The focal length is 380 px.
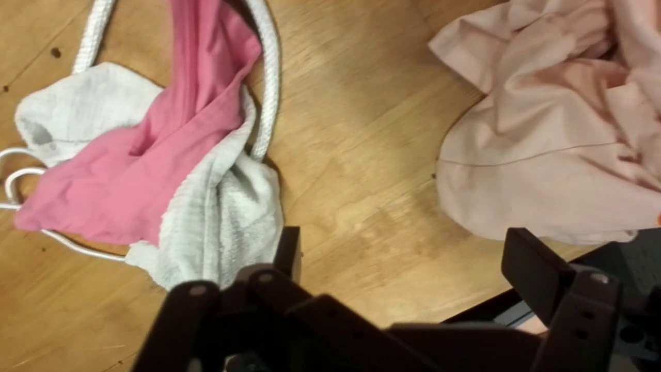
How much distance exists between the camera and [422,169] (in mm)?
359

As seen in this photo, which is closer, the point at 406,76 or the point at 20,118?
the point at 406,76

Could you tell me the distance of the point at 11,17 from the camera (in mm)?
345

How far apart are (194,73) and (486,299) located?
1.169 feet

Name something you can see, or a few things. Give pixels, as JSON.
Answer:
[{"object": "big rope", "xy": [272, 67]}, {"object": "small rope", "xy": [82, 249]}]

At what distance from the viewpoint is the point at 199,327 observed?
9.2 centimetres

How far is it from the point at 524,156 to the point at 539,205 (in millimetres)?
42

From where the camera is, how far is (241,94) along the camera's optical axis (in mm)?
334

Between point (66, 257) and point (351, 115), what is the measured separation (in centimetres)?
36.0

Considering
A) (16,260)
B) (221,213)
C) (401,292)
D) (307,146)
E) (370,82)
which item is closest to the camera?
(221,213)

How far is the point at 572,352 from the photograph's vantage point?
0.077 m

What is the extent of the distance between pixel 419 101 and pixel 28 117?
0.367 metres

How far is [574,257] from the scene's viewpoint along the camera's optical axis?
0.376 m

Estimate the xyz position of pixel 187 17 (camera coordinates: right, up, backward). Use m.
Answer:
(-0.106, 0.126, -0.279)

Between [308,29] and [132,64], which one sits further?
[132,64]

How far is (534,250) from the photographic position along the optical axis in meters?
0.136

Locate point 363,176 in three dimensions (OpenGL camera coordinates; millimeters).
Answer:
(30, 11, -368)

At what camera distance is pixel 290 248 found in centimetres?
13.5
